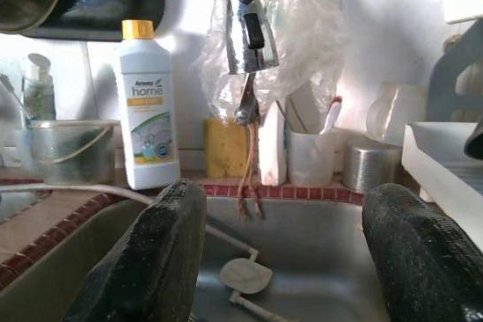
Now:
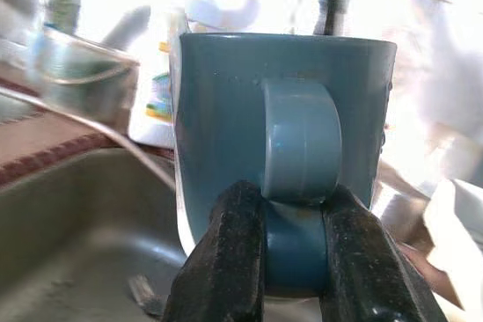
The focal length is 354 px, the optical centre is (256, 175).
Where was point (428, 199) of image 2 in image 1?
[399, 147]
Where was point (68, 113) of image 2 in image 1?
[70, 185]
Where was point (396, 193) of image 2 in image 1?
[371, 152]
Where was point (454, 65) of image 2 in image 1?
[377, 30]
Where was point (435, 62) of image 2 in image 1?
[357, 33]
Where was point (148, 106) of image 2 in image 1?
[135, 155]
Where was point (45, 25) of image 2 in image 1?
[28, 120]
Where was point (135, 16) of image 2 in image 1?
[101, 86]
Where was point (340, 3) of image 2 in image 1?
[256, 16]
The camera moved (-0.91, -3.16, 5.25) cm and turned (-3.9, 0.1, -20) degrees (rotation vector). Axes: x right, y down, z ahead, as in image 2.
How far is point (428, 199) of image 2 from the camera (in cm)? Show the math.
In image 1: (399, 147)
Lens distortion: small
Corrected for the turn = (399, 147) rotated by (3.9, -0.1, 20) degrees = (404, 174)
Shift in y = 174 - 199 = -25 px
Pixels from centre = 174 - 175 = -1 px
Depth = (focal length * move down - pixels from centre * move ahead) / shift = (354 * (-3.16) - (-1) * 5.25) / (-25) = (-1118.64 - (-5.25)) / (-25) = -1113.39 / (-25) = 44.5 cm
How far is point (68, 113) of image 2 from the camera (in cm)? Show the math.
In image 1: (70, 185)
Lens distortion: small
Corrected for the turn = (70, 185) rotated by (3.9, -0.1, 20) degrees = (80, 97)
Shift in y = 97 - 113 = -16 px
Pixels from centre = 97 - 175 = -78 px
Depth = (focal length * move down - pixels from centre * move ahead) / shift = (354 * (-3.16) - (-78) * 5.25) / (-16) = (-1118.64 - (-409.5)) / (-16) = -709.14 / (-16) = 44.3 cm
